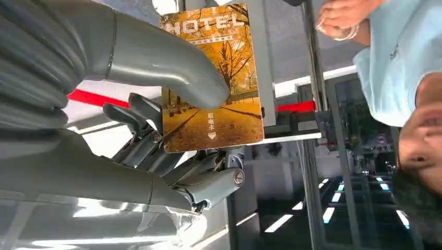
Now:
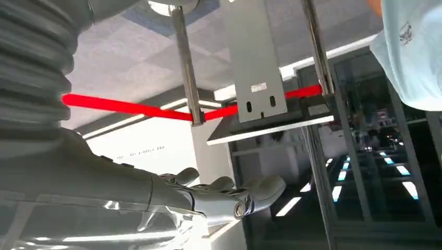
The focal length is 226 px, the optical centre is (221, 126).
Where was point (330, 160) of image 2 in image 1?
[326, 180]
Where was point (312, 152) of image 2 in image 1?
[306, 169]
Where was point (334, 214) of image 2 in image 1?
[322, 235]
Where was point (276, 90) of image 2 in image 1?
[268, 103]
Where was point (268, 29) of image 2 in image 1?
[265, 41]
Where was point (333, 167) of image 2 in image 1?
[328, 188]
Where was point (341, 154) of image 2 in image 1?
[337, 175]
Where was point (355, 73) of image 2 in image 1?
[355, 95]
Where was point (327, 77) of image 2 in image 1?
[321, 95]
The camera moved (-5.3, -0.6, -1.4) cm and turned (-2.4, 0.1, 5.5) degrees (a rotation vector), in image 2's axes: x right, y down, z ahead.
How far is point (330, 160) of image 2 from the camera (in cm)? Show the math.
Match in image 1: (326, 180)
Lens distortion: small
Corrected for the turn = (326, 180) rotated by (2.4, -0.1, -5.5) degrees = (329, 160)
Shift in x = 329 − 330 = -1 px, too small to triangulate
Depth ≈ 329.6 cm
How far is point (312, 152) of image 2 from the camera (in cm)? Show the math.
Match in image 1: (306, 169)
Lens distortion: small
Corrected for the turn = (306, 169) rotated by (2.4, -0.1, -5.5) degrees = (308, 151)
Shift in x = 308 − 312 = -4 px, too small to triangulate
Depth ≈ 327.8 cm
